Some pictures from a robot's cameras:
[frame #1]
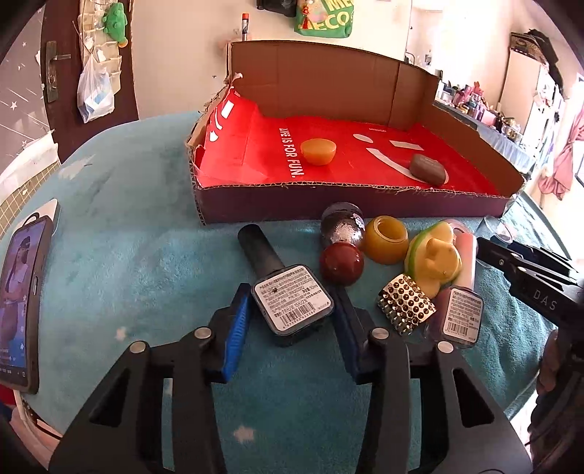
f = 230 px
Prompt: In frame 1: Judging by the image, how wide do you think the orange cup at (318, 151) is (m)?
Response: 0.04 metres

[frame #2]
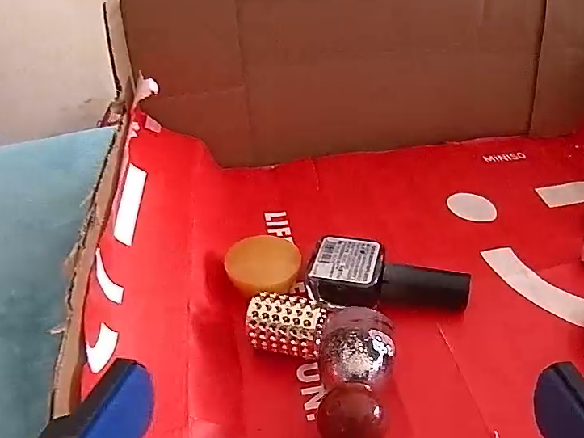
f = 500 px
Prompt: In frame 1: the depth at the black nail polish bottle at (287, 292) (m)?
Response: 0.11 metres

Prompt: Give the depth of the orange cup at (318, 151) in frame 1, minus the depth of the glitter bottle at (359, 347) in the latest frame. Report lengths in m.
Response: 0.03 metres

